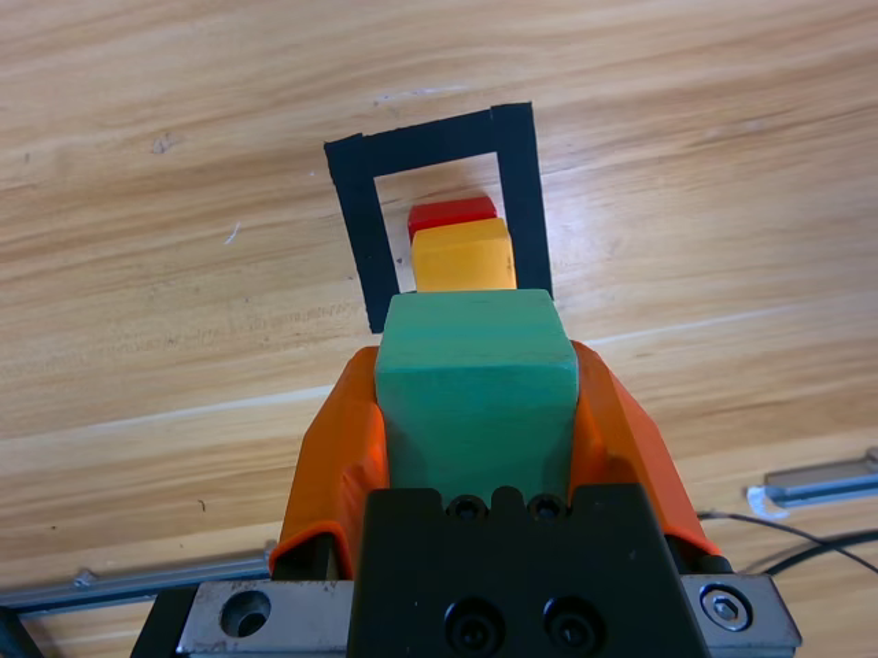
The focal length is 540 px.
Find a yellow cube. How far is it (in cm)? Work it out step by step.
Position in the image: (458, 257)
Opposite edges: (414, 263), (512, 252)
Apparent size = √((512 − 414)² + (263 − 252)²) = 99 px
Real size ≈ 3.8 cm
Distance from the camera = focal length × real size ÷ apparent size = 540 × 3.8 ÷ 99 = 20.7 cm
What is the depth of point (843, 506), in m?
0.348
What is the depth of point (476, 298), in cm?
13.4
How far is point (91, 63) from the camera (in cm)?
25.0
